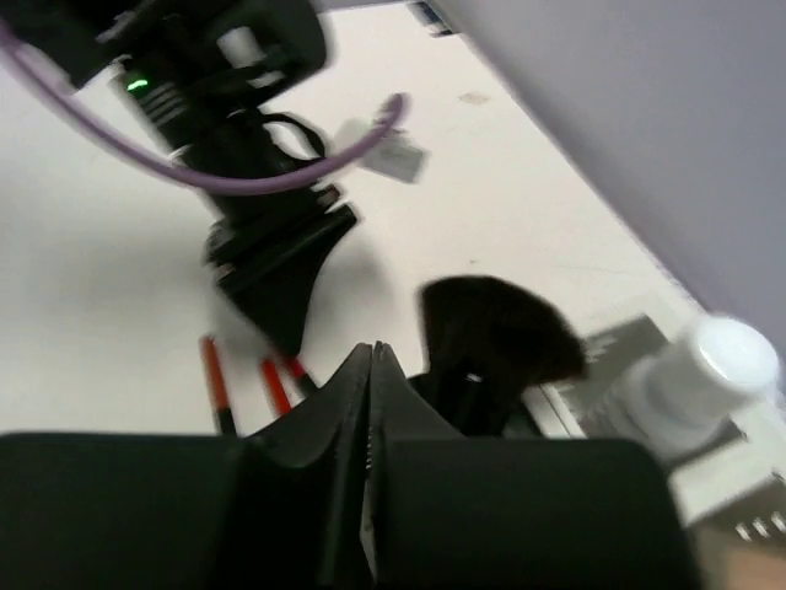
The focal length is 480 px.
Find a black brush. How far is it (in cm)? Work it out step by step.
Location: (498, 341)
Endpoints: (427, 354), (584, 356)
Size in the image = √((584 − 427)² + (356 − 354)²) = 157 px
True size ≈ 6.5 cm
Depth = focal length × true size ÷ size in the image = 480 × 6.5 ÷ 157 = 19.9 cm
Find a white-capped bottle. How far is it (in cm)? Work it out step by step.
Location: (672, 402)
Endpoints: (653, 356), (715, 436)
Size in the image = √((715 − 653)² + (436 − 356)²) = 101 px
True size ≈ 4.3 cm
Depth = focal length × true size ÷ size in the image = 480 × 4.3 ÷ 101 = 20.4 cm
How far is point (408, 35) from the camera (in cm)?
68.1
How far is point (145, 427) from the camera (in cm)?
34.0
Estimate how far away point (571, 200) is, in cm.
50.2
